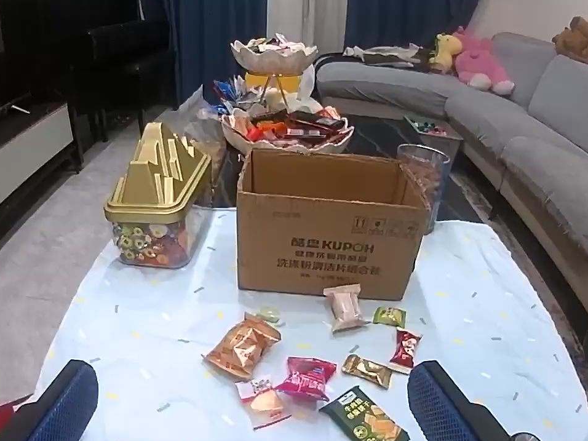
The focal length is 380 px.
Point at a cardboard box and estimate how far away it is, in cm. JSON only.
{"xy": [320, 222], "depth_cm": 43.8}
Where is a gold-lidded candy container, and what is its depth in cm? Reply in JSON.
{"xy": [159, 224], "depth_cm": 51.5}
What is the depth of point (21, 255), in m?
1.26
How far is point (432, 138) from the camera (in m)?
1.72
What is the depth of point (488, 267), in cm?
55.8
